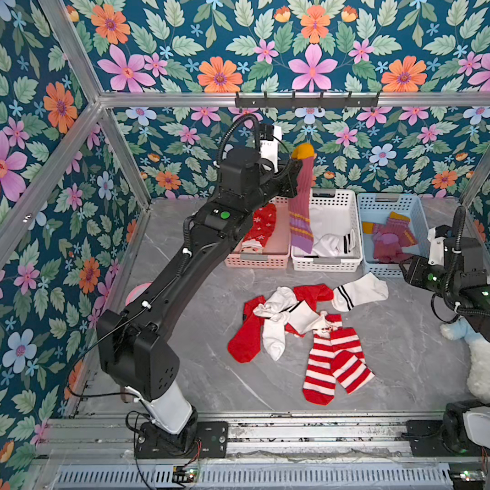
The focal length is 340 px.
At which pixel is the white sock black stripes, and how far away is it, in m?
(349, 239), 1.077 m
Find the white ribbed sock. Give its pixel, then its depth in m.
(282, 309), 0.922 m
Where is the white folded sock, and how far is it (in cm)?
(369, 288), 99.1 cm
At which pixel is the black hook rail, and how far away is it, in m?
(320, 101), 0.931 m
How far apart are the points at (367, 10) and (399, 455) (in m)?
1.010
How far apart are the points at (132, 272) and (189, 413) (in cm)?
53.7
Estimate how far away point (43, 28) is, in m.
0.767
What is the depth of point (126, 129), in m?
1.037
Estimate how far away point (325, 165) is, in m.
1.149
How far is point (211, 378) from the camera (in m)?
0.846
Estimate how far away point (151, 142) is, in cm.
107.2
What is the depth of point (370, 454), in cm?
73.5
